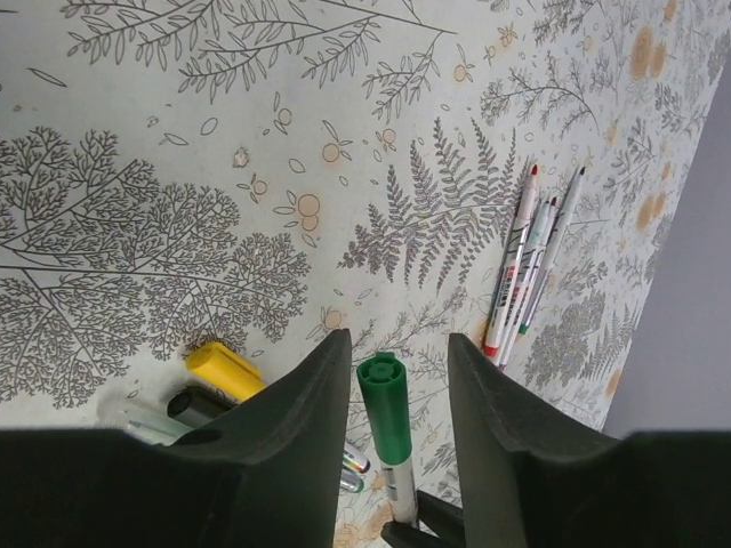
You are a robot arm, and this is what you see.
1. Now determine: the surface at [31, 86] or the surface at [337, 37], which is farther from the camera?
The surface at [337, 37].
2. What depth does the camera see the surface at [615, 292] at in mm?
511 mm.
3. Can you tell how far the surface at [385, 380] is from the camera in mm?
123 mm.
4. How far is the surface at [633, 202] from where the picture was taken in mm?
466 mm.
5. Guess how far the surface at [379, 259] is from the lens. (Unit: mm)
250 mm.
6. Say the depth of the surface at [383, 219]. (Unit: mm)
243 mm.
